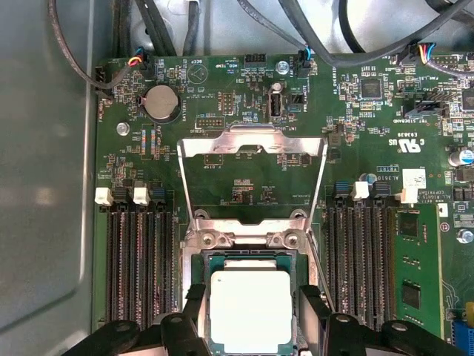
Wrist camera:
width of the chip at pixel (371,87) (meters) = 0.012
